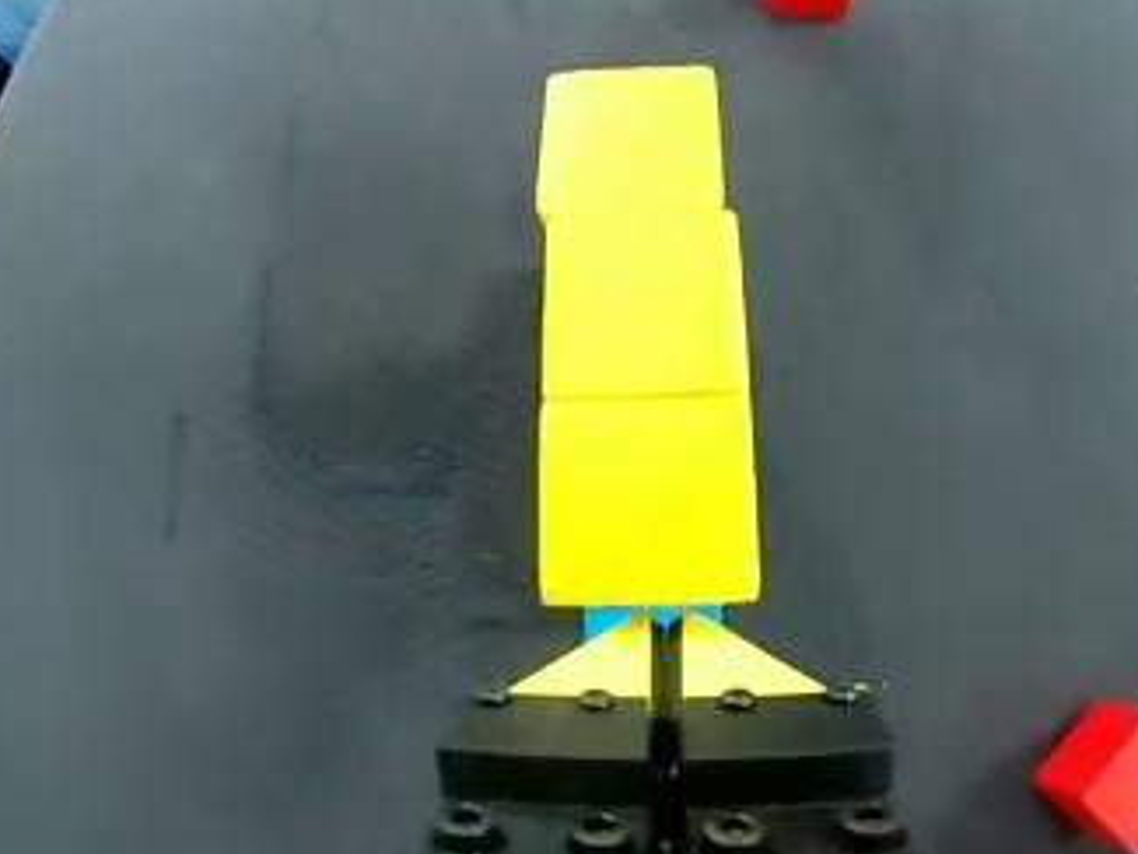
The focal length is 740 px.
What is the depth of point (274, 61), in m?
0.247
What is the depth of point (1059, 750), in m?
0.157
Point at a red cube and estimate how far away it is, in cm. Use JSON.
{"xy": [1125, 771], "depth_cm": 13.1}
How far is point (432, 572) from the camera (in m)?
0.183
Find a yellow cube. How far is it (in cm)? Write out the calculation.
Pixel: (642, 481)
Endpoints: (542, 504), (756, 499)
Apparent span = √((756 − 542)² + (504 − 499)²) = 214 px
Real span ≈ 3.0 cm
Depth = focal length × real span / apparent span = 740 × 3.0 / 214 = 10.4 cm
